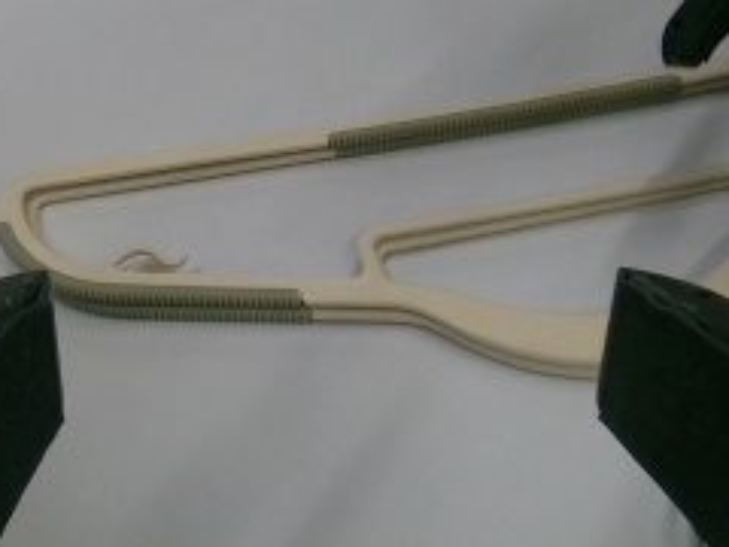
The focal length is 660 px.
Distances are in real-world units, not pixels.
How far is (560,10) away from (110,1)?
0.229 m

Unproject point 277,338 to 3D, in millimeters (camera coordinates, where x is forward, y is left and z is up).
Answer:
(219, 29, -22)

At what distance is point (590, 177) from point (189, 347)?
16.6 centimetres

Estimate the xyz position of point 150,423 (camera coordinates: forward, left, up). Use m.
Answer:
(0.198, 0.067, -0.047)

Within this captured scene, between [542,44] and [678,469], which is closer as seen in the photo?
[678,469]

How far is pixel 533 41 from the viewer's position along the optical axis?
321 millimetres

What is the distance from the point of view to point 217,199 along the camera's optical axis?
0.254 meters

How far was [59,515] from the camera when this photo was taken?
180 mm

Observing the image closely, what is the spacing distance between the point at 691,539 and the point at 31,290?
0.182 m

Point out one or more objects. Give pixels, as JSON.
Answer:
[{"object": "hanger", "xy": [469, 311]}]

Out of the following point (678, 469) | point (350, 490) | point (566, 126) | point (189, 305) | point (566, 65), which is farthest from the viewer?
point (566, 65)

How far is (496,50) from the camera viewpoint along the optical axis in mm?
316

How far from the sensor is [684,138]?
0.284 metres

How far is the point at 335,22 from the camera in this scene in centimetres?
32.7

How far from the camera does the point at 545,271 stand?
241 mm

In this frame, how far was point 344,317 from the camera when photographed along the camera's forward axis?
0.734 feet

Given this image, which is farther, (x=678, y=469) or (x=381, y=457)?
(x=381, y=457)

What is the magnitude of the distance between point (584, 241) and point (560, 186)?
2.7 centimetres
